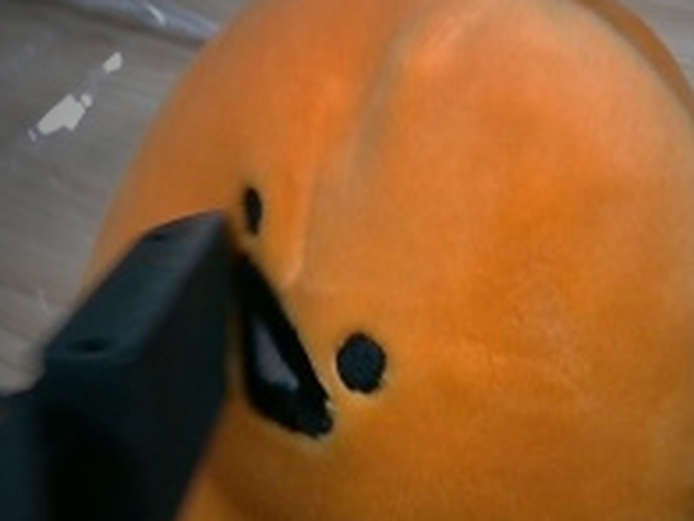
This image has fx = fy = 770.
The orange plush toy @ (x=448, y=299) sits 7.7 centimetres from the camera.
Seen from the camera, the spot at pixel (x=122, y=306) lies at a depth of 7.5 centimetres.
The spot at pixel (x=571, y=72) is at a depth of 7.4 centimetres.
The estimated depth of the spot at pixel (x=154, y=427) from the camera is 7.1 centimetres.
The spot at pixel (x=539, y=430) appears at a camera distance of 7.6 centimetres.
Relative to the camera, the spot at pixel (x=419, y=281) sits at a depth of 7.8 centimetres.
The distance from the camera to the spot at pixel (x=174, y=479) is 7.5 centimetres.
